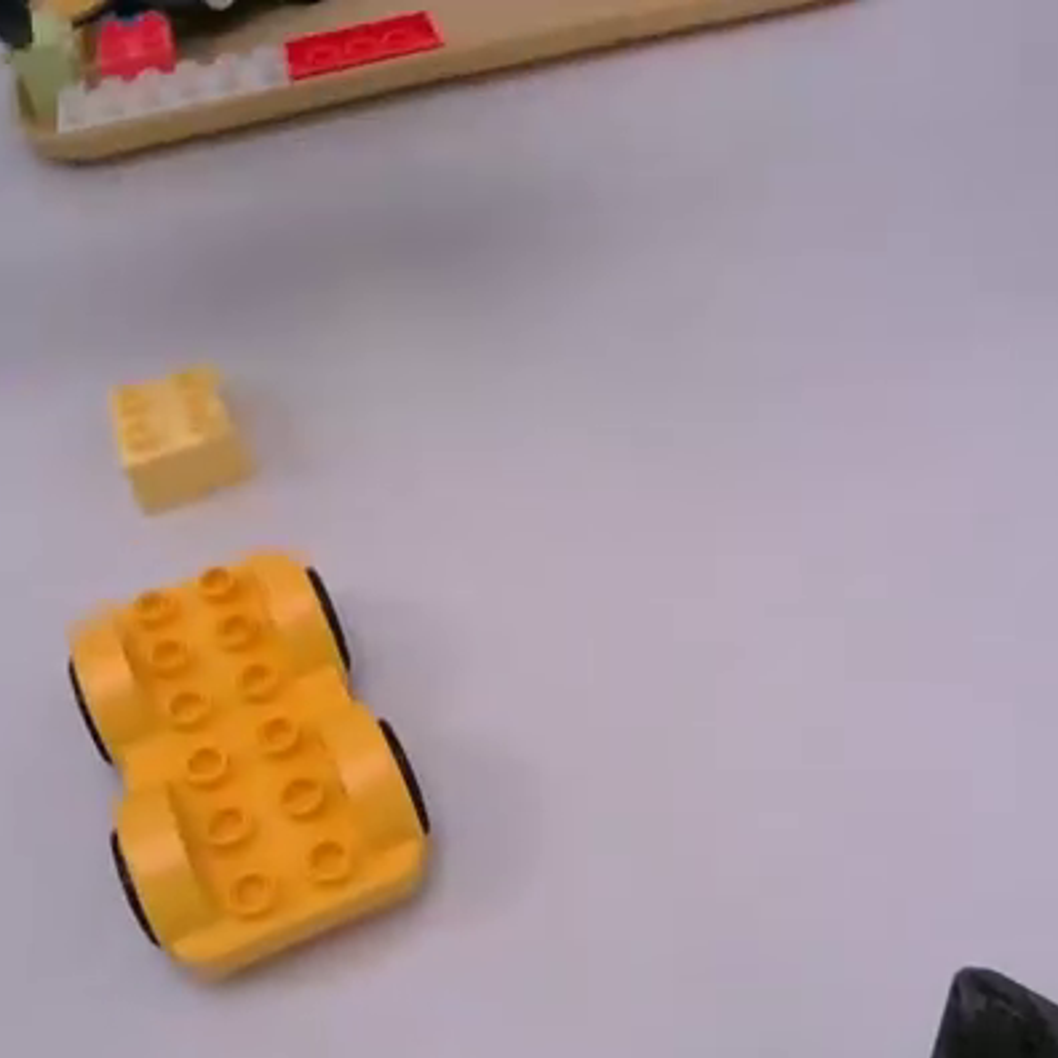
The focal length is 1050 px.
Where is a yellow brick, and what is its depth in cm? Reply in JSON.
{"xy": [183, 452], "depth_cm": 28.8}
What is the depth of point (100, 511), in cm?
30.4
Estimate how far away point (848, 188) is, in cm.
36.1
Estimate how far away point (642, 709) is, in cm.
24.5
